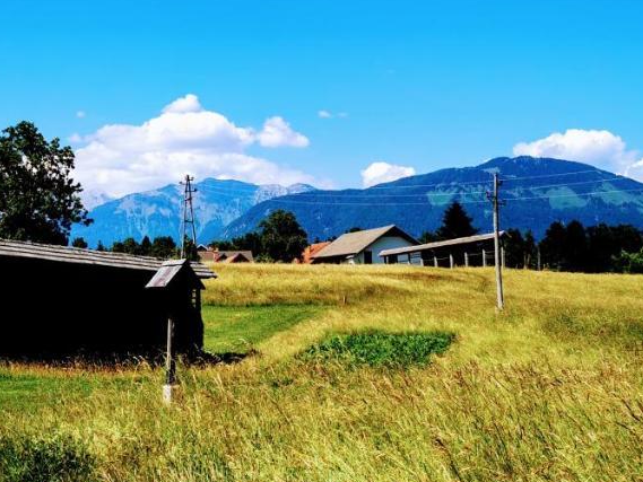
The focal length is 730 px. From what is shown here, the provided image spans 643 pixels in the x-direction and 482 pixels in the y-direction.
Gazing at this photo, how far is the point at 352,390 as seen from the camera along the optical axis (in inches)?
382

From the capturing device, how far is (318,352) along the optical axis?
2328 cm

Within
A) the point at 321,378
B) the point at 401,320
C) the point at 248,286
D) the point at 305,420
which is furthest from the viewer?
the point at 248,286

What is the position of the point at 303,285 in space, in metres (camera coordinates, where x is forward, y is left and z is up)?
(49.60, 1.40, -2.97)

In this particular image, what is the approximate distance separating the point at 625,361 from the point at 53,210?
6812cm

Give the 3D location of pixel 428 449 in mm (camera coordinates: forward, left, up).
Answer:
(6336, -853, -1741)

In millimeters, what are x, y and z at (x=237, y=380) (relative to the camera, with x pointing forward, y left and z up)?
(13812, 1618, -2665)

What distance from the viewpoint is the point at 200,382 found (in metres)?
13.3

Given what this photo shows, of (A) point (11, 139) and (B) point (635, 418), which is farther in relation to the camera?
(A) point (11, 139)

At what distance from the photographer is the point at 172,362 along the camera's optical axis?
11889 mm

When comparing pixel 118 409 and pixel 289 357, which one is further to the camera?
pixel 289 357

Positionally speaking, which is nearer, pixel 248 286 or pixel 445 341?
pixel 445 341

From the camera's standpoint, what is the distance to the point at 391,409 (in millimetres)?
8012

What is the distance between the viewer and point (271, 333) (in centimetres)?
3421

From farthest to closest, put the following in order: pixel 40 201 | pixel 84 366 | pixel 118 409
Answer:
pixel 40 201, pixel 84 366, pixel 118 409

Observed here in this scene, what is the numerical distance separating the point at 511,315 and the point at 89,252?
15201 mm

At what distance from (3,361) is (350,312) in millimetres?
16585

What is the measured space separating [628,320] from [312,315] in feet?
60.6

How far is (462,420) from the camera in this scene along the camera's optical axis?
7.10m

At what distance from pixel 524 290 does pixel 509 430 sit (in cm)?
4800

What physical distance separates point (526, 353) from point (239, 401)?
10.7 meters

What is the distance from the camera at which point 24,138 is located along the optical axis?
235 feet

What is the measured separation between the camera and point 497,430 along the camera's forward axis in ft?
22.4
